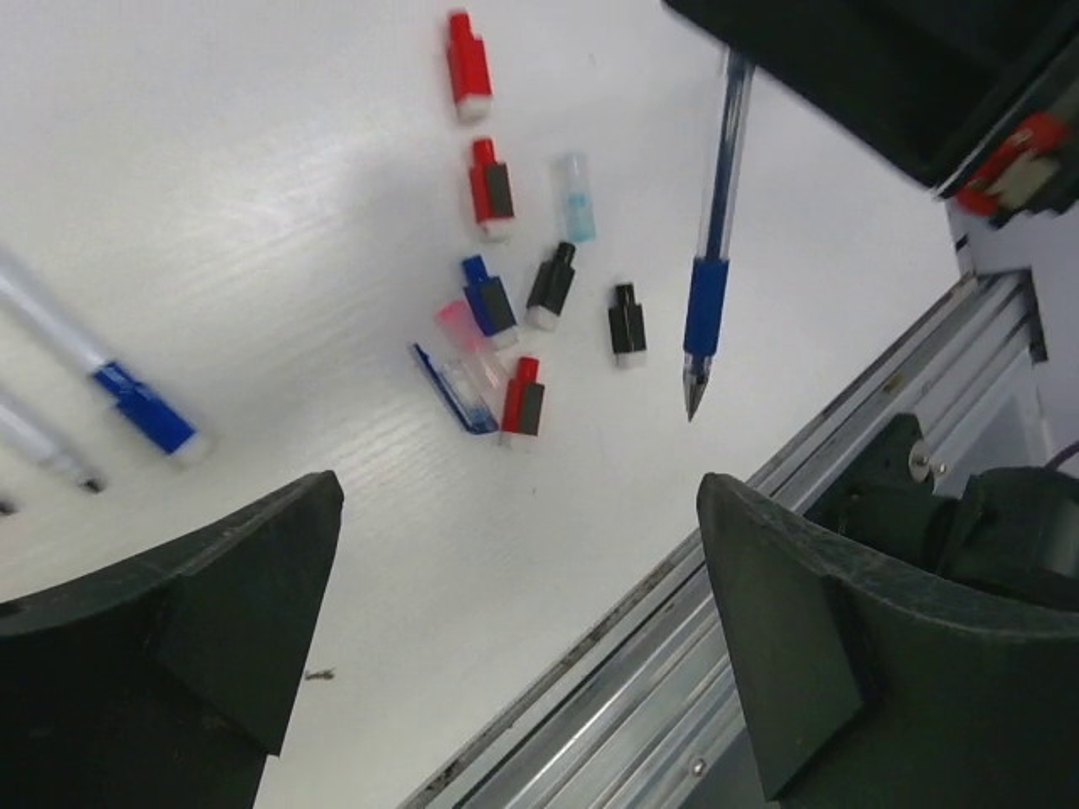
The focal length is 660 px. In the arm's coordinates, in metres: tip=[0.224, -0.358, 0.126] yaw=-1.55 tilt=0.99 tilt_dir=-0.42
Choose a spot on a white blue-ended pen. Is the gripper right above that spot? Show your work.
White blue-ended pen: pixel (24, 294)
Where the gripper would land: (353, 448)
Error right in the image: about -0.099 m
Error up in the image: about 0.051 m
Image right, in the arm's axes = (cos(yaw), sin(yaw)) = (cos(-1.55), sin(-1.55)) = (0.021, -1.000)
Image up, in the arm's axes = (-sin(yaw), cos(yaw)) = (1.000, 0.021)
Move = error right * image right + error up * image up = -0.099 * (0.021, -1.000) + 0.051 * (1.000, 0.021) = (0.049, 0.100) m
Target = tip + move = (0.224, -0.358) + (0.049, 0.100) = (0.273, -0.258) m
Distance to move = sqrt(0.049^2 + 0.100^2) = 0.111 m
Lined up (within 0.02 m)? 0.111 >= 0.02, so no
